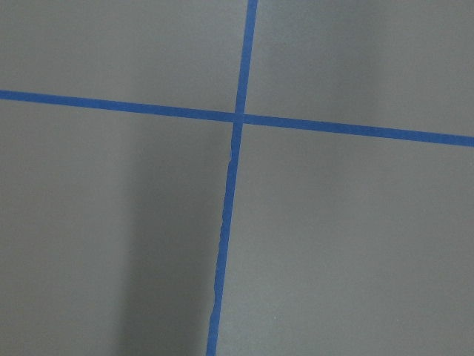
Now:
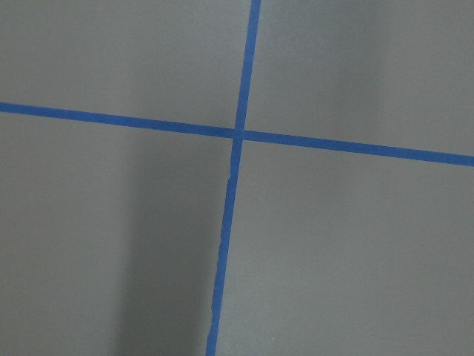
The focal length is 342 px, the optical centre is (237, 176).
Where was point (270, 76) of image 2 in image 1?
[269, 60]
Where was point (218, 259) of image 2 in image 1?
[220, 242]
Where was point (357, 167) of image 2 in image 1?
[356, 149]
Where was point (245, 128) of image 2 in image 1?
[245, 112]
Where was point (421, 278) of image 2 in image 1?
[421, 258]
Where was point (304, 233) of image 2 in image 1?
[305, 215]
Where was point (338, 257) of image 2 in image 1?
[338, 238]
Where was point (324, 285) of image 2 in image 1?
[325, 265]
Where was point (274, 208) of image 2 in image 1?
[274, 190]
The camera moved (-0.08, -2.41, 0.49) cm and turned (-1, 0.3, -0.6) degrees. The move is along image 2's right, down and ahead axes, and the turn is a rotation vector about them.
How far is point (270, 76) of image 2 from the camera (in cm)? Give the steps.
Same point in image 1: (269, 60)
Lens distortion: small
Corrected for the turn = (269, 60) rotated by (1, -0.3, 0.6) degrees = (269, 54)
Disparity in y = 54 - 76 = -22 px
Pixels from centre = 54 - 176 = -122 px
Depth = (focal length * move down - pixels from centre * move ahead) / disparity = (342 * (-2.41) - (-122) * 0.49) / (-22) = (-824.22 - (-59.78)) / (-22) = -764.44 / (-22) = 34.7 cm
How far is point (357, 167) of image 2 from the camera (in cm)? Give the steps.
Same point in image 1: (356, 149)
Lens distortion: small
Corrected for the turn = (356, 149) rotated by (1, -0.3, 0.6) degrees = (354, 144)
Disparity in y = 144 - 167 = -23 px
Pixels from centre = 144 - 176 = -32 px
Depth = (focal length * move down - pixels from centre * move ahead) / disparity = (342 * (-2.41) - (-32) * 0.49) / (-23) = (-824.22 - (-15.68)) / (-23) = -808.54 / (-23) = 35.2 cm
